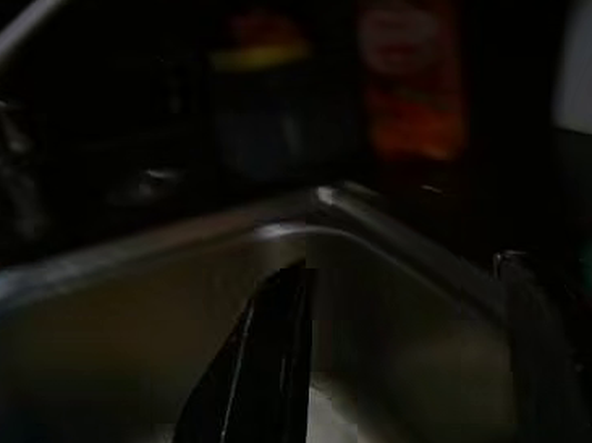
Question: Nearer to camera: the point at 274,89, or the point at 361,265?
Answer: the point at 361,265

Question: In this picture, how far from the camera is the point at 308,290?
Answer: 3.8 inches

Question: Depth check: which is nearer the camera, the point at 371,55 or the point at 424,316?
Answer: the point at 424,316

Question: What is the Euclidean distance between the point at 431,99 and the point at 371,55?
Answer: 2.7 inches

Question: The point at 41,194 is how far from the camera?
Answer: 23.6 inches

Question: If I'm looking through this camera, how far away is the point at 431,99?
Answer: 22.2 inches

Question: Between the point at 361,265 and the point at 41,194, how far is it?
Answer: 11.5 inches

